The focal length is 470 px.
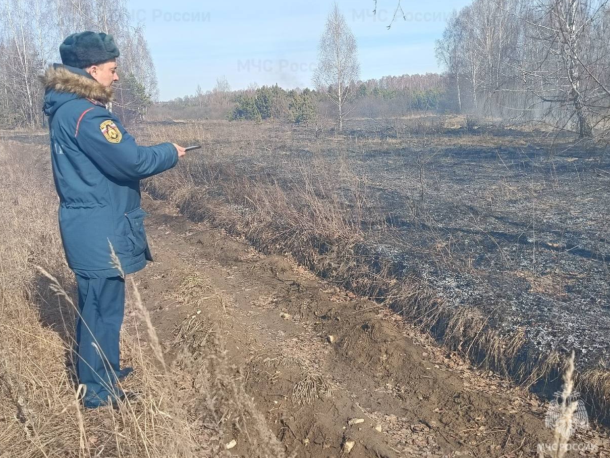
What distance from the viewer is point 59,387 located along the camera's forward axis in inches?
118

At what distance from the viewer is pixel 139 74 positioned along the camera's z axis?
28576mm

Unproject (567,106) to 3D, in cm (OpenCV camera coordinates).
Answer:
(238, -111, 426)

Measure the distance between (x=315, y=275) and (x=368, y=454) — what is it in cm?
296

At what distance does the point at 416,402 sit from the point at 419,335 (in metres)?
0.92

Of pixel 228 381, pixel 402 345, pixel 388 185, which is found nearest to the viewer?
pixel 228 381

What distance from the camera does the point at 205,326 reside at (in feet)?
12.8

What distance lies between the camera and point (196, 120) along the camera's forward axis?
33628mm

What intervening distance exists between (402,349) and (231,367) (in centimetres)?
136

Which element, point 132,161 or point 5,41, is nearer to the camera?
point 132,161

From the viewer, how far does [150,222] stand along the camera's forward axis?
8.33 meters

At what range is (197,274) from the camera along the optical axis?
5.22 meters

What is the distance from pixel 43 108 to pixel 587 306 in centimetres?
424

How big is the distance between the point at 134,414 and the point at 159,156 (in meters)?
1.44

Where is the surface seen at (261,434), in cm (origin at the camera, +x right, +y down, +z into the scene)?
(-23, 107, 247)

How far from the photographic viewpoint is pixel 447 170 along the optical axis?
11.7 meters

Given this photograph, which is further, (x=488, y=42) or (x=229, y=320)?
(x=488, y=42)

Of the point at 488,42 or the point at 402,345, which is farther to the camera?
the point at 488,42

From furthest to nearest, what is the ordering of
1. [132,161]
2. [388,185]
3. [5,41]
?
[5,41] → [388,185] → [132,161]

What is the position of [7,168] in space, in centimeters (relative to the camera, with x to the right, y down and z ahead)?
(-868, -175, 1384)

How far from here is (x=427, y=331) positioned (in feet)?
13.2

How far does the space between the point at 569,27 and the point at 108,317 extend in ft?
14.1

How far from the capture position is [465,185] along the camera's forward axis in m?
9.71
